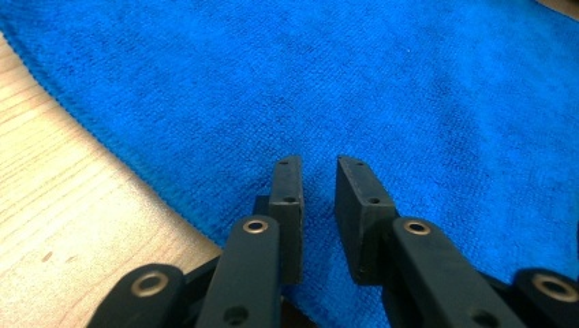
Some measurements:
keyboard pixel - not in this picture
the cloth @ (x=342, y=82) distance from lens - 0.14 m
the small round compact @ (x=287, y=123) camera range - small round compact not visible
